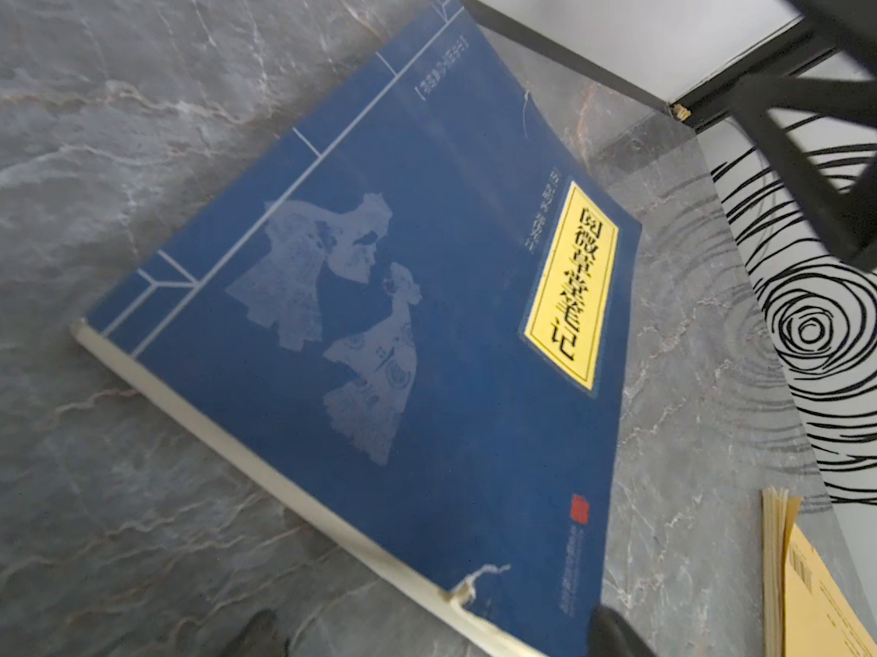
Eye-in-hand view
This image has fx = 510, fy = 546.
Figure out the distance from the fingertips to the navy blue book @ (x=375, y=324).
Around 65mm, I'd say.
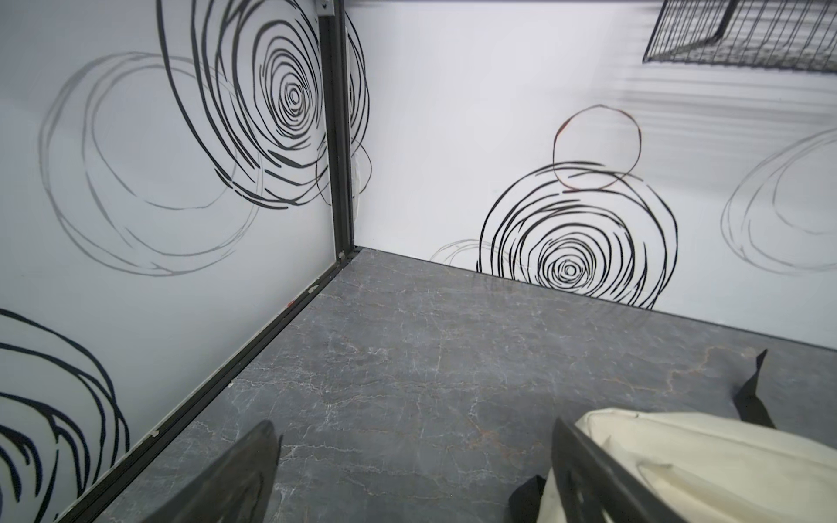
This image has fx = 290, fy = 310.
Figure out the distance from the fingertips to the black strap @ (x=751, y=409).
Around 425mm, I'd say.
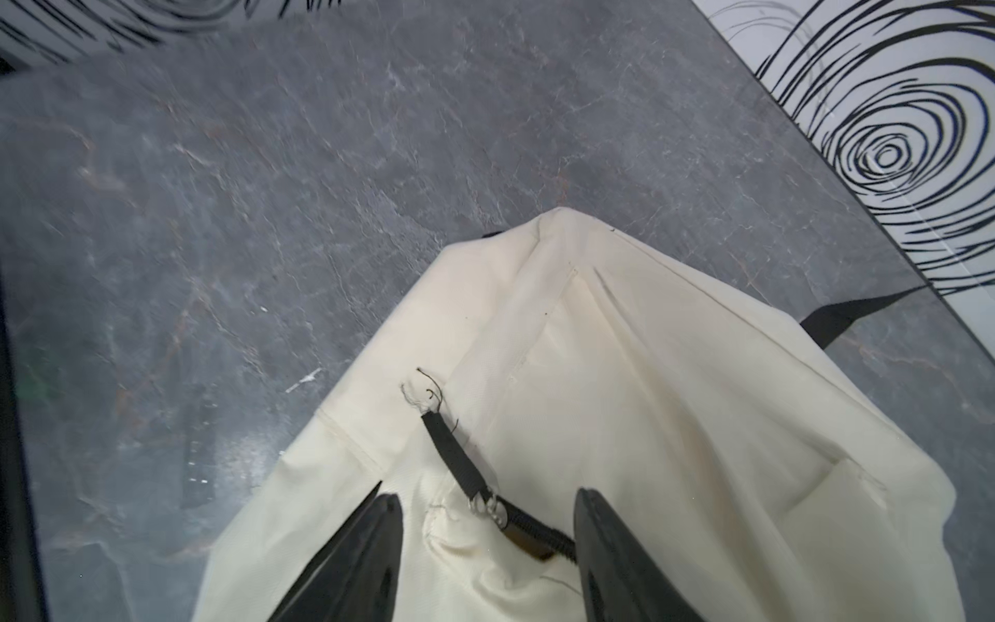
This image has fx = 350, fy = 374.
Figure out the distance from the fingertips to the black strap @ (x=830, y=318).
Around 381mm, I'd say.
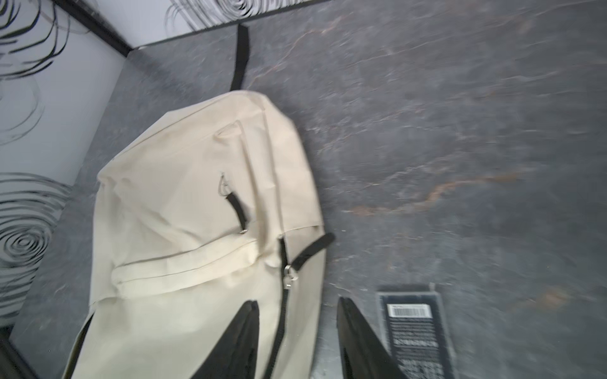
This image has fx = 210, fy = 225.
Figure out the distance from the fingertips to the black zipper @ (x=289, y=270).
Around 107mm, I'd say.
